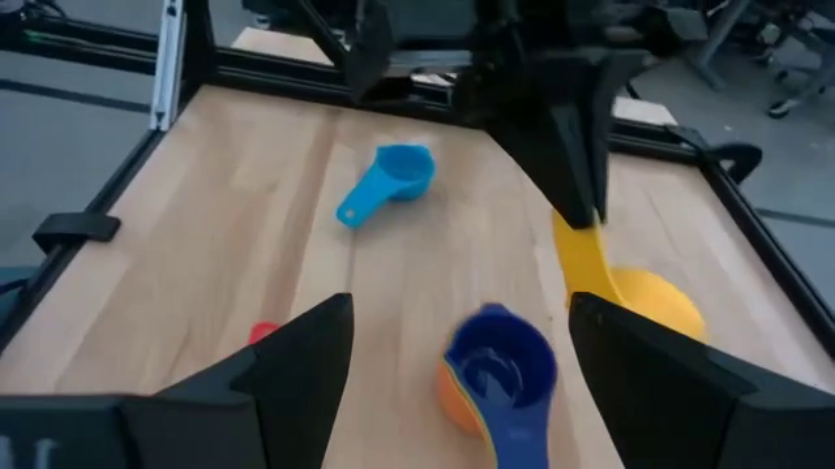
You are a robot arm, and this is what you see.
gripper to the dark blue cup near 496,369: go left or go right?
right

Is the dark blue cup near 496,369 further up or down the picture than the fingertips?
down

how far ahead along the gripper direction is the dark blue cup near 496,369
0.173 m

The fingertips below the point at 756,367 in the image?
no

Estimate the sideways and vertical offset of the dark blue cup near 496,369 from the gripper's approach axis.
0.049 m right; 0.154 m down

